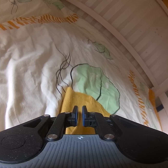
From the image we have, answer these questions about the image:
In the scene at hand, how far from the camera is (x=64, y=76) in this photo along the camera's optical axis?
0.867ft

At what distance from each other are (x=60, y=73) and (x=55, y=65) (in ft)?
0.099

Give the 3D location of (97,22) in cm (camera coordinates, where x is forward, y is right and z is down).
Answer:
(87.1, 14.5, -65.7)

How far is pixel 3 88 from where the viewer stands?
0.120 m

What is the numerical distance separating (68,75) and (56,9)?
703 millimetres

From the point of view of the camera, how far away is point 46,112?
0.531 feet

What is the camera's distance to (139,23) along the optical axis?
2.553 feet

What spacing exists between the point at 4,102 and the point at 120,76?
648mm

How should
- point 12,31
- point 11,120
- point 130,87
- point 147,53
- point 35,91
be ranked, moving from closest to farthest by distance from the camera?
point 11,120 → point 35,91 → point 12,31 → point 130,87 → point 147,53

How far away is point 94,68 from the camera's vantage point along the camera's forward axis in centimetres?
43.7

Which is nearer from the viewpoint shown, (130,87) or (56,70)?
(56,70)

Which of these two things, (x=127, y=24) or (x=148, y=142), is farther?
(x=127, y=24)

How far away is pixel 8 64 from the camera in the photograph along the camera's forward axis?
15.3 cm

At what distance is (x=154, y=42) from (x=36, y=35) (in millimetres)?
1205

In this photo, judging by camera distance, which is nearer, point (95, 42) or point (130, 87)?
point (130, 87)

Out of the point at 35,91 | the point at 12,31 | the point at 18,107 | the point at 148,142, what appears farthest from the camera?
the point at 12,31

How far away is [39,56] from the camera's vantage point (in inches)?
8.91

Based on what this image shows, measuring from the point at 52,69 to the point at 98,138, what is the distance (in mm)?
222

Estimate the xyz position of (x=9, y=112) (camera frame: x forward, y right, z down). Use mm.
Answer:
(108, -113, 43)

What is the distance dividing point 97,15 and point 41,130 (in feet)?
3.463

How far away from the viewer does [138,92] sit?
0.733 metres

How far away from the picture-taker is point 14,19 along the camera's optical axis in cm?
24.6

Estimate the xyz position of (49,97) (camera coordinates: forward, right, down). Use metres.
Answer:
(0.186, -0.069, 0.027)
